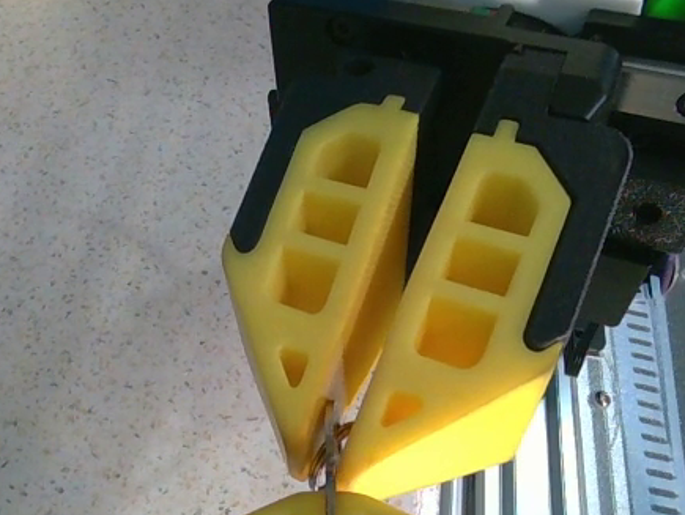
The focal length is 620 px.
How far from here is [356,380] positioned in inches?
4.52

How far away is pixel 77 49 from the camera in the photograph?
1.467 ft

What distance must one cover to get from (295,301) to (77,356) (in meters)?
0.258

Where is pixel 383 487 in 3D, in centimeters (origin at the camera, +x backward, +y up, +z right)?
(-9.5, -3.6, 0.6)

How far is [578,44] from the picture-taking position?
4.52 inches

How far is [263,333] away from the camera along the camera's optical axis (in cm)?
10.0

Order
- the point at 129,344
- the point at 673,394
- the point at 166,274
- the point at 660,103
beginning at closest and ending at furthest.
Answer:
the point at 660,103 → the point at 129,344 → the point at 166,274 → the point at 673,394

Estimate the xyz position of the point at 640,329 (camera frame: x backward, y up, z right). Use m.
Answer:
(-0.417, -0.049, 0.201)

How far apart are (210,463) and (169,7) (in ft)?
1.187

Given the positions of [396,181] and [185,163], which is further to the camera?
[185,163]

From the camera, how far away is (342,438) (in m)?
0.098

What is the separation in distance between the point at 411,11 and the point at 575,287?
0.209 ft

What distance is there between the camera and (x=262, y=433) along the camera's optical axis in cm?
32.4

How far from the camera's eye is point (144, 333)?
340 millimetres

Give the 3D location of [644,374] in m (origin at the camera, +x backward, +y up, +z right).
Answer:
(-0.398, -0.076, 0.196)

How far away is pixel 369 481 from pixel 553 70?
0.254ft

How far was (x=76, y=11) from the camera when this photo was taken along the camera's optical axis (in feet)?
1.533

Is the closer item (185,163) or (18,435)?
(18,435)

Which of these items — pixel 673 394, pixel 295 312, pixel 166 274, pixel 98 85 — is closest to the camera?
pixel 295 312

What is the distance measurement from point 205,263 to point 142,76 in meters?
0.165

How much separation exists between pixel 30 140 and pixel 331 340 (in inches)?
14.53

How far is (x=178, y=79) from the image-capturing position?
1.485ft

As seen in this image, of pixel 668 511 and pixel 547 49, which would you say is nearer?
pixel 547 49
